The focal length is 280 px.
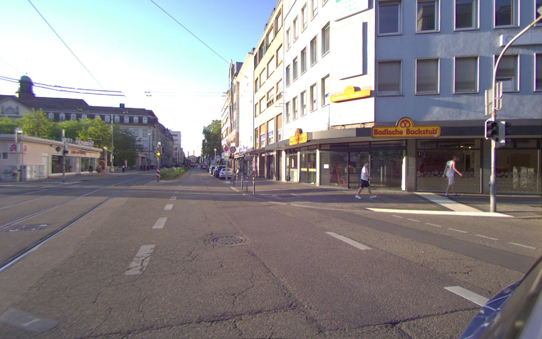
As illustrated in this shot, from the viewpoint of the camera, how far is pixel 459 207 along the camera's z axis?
1021 cm

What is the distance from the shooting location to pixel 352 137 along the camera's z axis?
14728 millimetres

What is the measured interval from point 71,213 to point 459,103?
56.4 ft

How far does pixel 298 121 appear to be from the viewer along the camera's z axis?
71.5ft

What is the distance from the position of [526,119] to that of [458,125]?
4102 millimetres

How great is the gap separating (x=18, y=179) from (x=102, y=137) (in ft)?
95.3

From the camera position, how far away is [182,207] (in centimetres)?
1008

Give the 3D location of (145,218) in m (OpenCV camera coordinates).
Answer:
(-3.44, 1.40, 7.90)

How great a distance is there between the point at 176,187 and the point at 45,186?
29.8 feet

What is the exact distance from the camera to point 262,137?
115 feet

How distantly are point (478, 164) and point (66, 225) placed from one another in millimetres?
17627

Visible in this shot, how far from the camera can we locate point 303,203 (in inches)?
449

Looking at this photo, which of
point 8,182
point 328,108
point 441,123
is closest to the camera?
point 441,123

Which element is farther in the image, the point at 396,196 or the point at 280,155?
the point at 280,155

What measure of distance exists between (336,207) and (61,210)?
9.44 m

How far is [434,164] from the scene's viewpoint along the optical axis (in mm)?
18893

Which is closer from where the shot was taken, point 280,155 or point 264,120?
point 280,155

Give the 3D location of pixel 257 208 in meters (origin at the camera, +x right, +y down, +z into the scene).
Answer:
(-0.34, 1.45, 9.90)

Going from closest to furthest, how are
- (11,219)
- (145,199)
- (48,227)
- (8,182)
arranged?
(48,227) < (11,219) < (145,199) < (8,182)

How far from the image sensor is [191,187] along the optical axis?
19657 mm

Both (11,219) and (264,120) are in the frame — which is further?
(264,120)

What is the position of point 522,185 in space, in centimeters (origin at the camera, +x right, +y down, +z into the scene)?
(1249, 90, 1372)

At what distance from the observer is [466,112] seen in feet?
45.9
